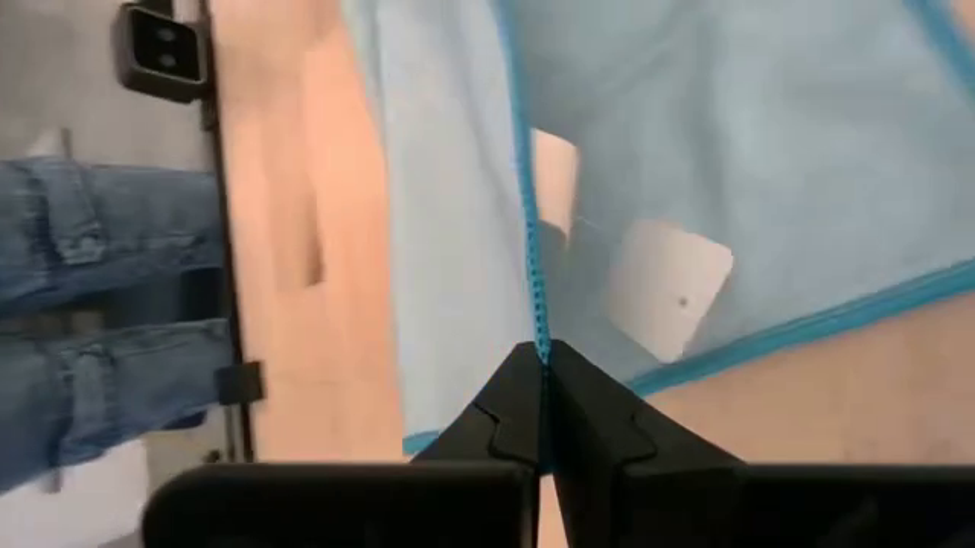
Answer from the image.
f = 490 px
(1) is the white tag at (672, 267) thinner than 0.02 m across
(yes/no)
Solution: no
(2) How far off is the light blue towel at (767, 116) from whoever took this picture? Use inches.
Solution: approximately 5.9 in
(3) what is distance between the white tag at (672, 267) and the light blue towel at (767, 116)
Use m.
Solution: approximately 0.054 m
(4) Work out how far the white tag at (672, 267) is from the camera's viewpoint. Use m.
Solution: approximately 0.166 m
